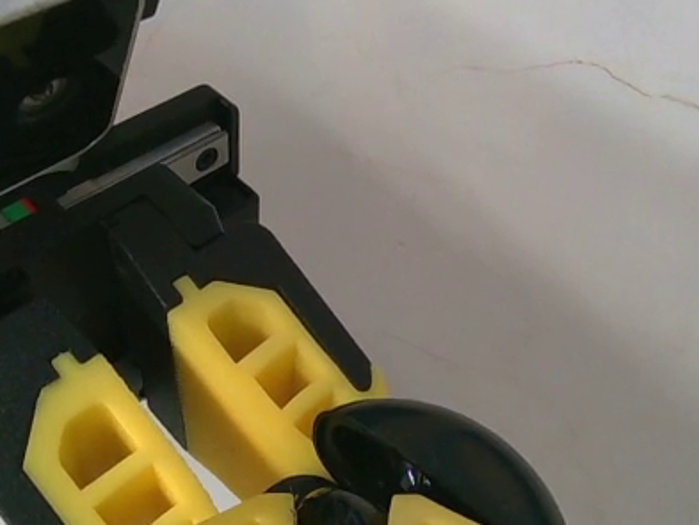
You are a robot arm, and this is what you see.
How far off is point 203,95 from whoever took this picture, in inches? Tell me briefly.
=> About 6.0 inches from the camera.
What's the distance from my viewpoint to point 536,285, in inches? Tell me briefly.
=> 11.1 inches or so.
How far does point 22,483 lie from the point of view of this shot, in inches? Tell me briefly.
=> 4.0 inches from the camera.
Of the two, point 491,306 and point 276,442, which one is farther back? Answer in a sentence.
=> The more distant is point 491,306.
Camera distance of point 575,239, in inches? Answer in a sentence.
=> It's about 11.4 inches away.
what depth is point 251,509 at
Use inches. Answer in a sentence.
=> The camera is 3.3 inches from point 251,509.
